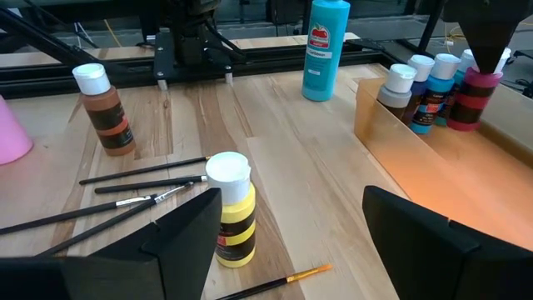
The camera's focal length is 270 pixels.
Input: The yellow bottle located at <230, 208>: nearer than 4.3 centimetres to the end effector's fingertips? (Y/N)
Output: N
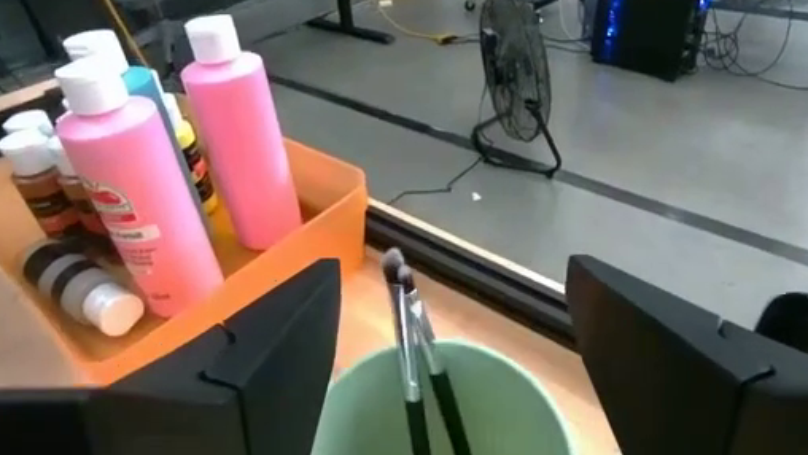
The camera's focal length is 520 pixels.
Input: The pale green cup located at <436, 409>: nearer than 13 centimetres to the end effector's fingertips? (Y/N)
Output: Y
